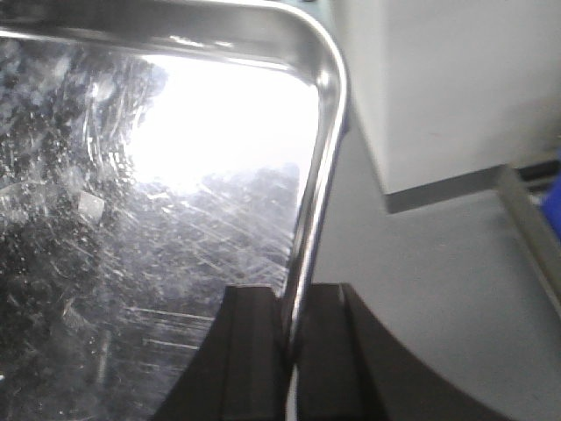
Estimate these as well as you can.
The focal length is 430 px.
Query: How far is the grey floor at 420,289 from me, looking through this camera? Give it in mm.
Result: 1051 millimeters
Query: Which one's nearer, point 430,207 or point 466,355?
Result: point 466,355
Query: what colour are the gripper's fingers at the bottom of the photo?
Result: black
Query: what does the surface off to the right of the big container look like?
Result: it's a plain, smooth grey surface, a bit out of focus.
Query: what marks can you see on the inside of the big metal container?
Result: scratches and small specks
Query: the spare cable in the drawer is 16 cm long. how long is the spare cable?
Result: 16 cm
